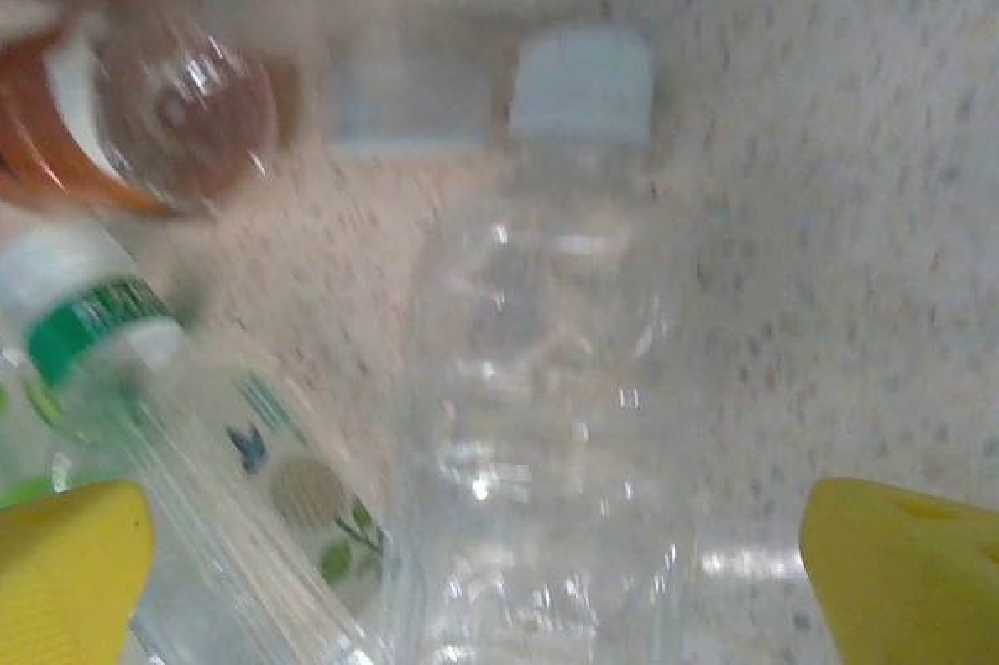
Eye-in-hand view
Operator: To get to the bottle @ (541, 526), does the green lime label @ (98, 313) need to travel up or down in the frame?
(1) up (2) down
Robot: 2
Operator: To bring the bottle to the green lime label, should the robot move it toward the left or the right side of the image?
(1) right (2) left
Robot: 2
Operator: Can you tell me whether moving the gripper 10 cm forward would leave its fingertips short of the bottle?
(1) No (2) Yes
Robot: 1
